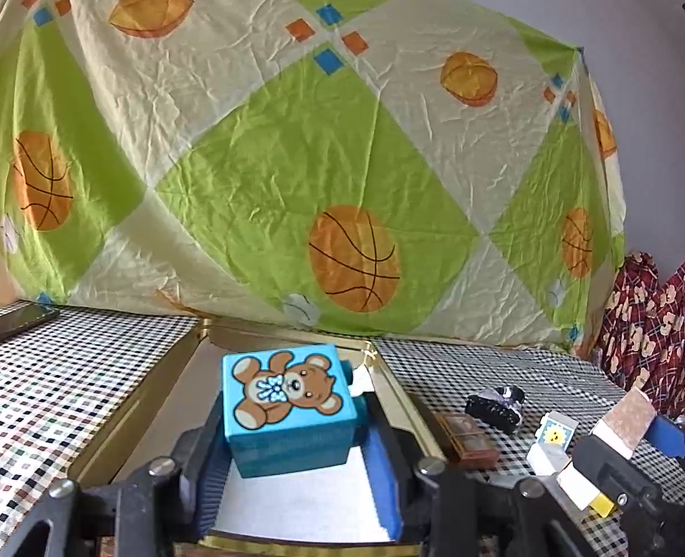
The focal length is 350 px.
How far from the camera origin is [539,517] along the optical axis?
2.11 inches

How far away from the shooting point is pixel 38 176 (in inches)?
14.02

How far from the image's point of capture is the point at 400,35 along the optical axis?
1.615 ft

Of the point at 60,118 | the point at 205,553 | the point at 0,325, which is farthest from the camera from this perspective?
the point at 60,118

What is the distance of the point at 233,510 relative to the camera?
15.5 cm

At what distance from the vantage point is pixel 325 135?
48.2 cm

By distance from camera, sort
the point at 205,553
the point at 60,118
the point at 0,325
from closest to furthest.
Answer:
the point at 205,553 → the point at 0,325 → the point at 60,118

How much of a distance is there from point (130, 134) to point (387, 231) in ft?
1.37

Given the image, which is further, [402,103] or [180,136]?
[402,103]

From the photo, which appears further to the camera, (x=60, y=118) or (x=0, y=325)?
(x=60, y=118)

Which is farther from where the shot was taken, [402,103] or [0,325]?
[402,103]

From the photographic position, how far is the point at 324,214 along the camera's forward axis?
0.50 m

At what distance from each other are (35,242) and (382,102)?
0.58 meters

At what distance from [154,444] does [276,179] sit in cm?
38.3

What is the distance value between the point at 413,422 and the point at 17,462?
0.28 meters

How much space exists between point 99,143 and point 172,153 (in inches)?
5.02

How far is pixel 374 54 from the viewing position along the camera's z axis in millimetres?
484

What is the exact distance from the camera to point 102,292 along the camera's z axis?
0.43 m

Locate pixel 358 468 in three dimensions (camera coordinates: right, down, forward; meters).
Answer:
(0.015, 0.136, 0.223)

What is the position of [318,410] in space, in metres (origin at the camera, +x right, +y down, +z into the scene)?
(-0.006, 0.037, 0.093)

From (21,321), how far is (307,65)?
0.56m

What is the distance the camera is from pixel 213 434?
0.270ft

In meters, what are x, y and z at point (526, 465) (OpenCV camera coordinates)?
(0.181, 0.167, 0.257)
